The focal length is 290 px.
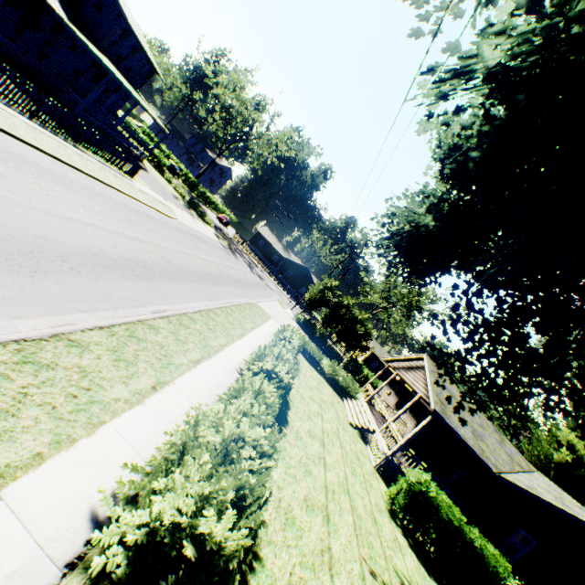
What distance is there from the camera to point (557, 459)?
26.0 metres

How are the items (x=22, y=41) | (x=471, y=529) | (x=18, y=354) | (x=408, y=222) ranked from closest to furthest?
(x=18, y=354)
(x=408, y=222)
(x=471, y=529)
(x=22, y=41)

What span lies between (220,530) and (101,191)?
1537cm

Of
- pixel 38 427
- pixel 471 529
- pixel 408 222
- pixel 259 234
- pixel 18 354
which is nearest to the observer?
pixel 38 427

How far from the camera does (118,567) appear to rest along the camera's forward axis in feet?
12.0

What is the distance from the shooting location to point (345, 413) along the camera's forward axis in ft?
65.4

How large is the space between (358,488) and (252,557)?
8810mm

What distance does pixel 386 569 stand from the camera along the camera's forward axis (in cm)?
877

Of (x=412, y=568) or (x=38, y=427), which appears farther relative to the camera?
(x=412, y=568)

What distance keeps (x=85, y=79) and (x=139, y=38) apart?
1166cm

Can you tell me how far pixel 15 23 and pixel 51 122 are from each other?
31.1 ft

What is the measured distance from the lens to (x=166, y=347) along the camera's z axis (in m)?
8.08

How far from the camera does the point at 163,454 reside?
4727 millimetres

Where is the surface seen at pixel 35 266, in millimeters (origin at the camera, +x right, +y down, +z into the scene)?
(-5732, -580, 6516)

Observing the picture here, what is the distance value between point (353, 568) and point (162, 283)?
10.7 meters

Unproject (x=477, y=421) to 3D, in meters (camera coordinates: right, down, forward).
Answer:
(11.37, 7.95, 17.97)

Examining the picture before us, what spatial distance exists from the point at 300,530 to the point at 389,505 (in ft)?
27.8

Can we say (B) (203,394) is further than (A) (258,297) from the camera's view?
No

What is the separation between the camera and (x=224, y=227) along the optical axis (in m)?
56.9

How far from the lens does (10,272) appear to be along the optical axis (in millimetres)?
5816

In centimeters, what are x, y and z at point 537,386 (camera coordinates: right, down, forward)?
(531, 203, 633)

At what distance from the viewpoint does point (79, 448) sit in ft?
13.9

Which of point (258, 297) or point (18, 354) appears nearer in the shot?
point (18, 354)
